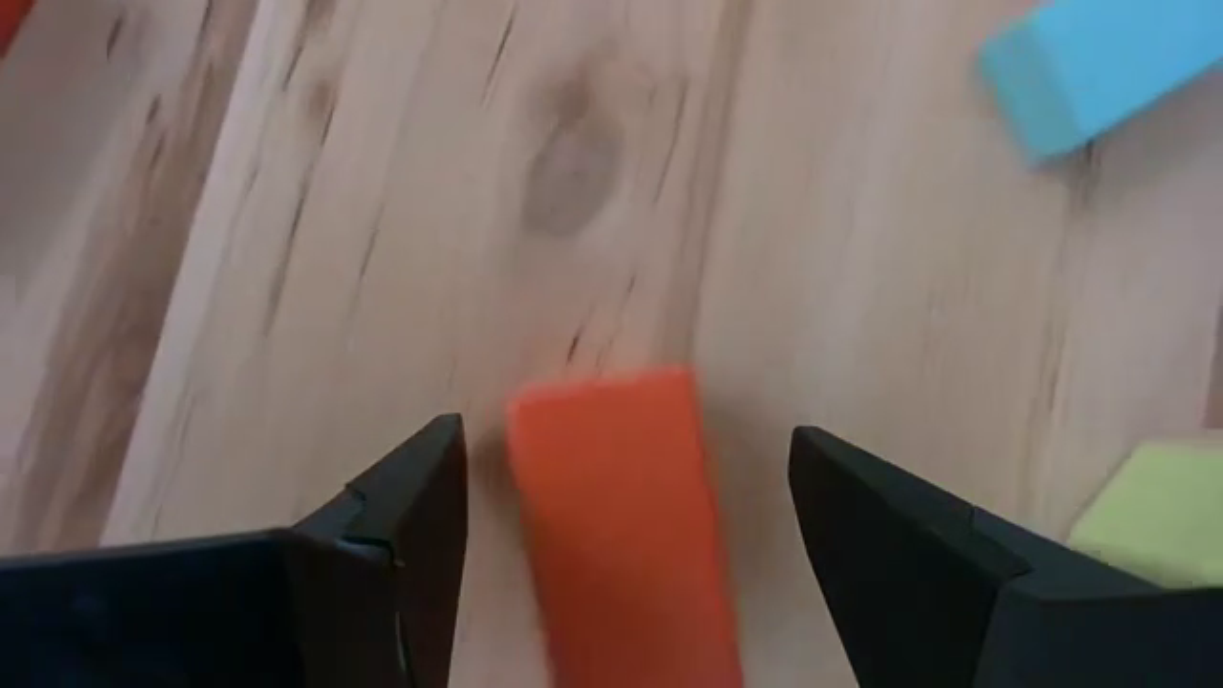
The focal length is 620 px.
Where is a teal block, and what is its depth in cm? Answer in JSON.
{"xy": [1109, 67], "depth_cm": 12.2}
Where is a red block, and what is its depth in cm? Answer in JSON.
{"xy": [622, 526], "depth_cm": 9.5}
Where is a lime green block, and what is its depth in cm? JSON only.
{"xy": [1157, 516], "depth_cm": 11.7}
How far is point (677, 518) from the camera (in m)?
0.096
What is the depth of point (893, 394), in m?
0.125
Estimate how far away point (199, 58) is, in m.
0.114
